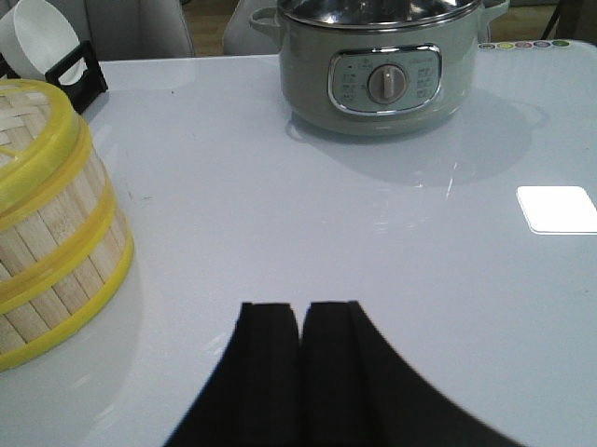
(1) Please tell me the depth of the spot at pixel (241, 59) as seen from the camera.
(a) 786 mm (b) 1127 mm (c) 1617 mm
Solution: (a) 786 mm
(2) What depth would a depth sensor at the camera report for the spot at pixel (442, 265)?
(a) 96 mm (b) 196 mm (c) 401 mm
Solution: (c) 401 mm
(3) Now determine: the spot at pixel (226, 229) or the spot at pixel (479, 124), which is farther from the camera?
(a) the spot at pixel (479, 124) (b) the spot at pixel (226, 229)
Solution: (a) the spot at pixel (479, 124)
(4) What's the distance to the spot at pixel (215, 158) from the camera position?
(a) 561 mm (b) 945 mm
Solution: (a) 561 mm
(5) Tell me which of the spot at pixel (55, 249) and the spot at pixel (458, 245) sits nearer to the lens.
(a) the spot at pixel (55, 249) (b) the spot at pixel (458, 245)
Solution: (a) the spot at pixel (55, 249)
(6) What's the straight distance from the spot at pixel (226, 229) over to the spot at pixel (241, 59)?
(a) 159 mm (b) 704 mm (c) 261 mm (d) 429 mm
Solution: (d) 429 mm
